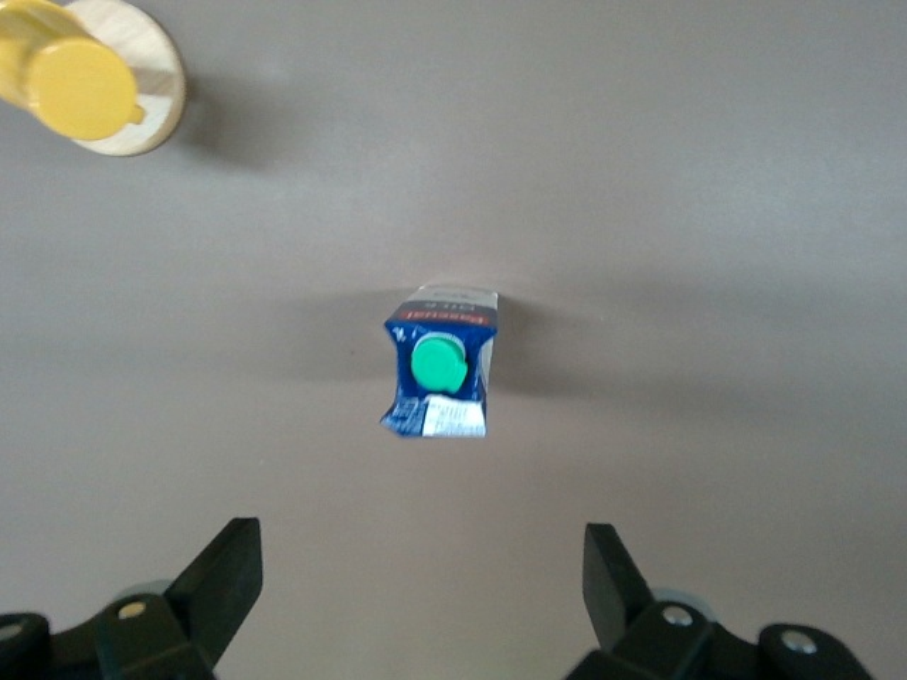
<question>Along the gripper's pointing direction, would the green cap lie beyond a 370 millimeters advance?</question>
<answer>nope</answer>
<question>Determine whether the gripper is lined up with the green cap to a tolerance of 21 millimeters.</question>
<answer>nope</answer>
